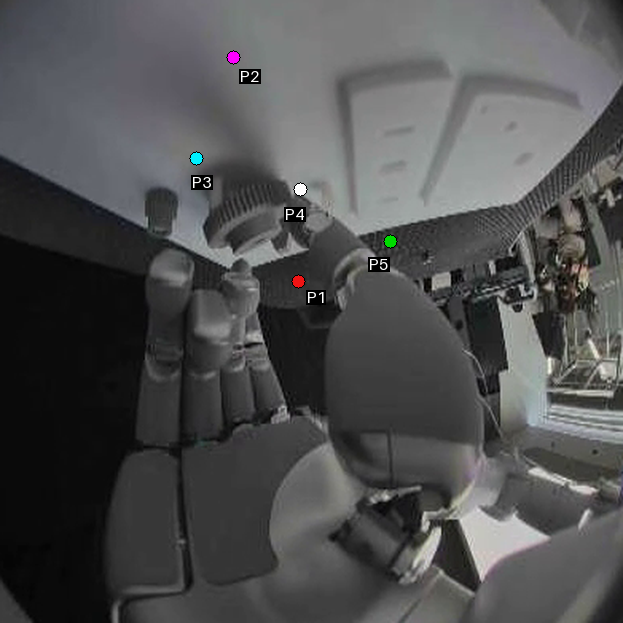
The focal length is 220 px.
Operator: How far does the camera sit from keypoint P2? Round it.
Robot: 2 inches.
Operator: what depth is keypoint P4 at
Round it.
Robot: 6 inches.
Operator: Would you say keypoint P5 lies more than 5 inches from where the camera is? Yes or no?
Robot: Yes.
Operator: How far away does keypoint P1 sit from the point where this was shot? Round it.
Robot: 16 inches.
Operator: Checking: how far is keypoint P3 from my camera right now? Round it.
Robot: 4 inches.
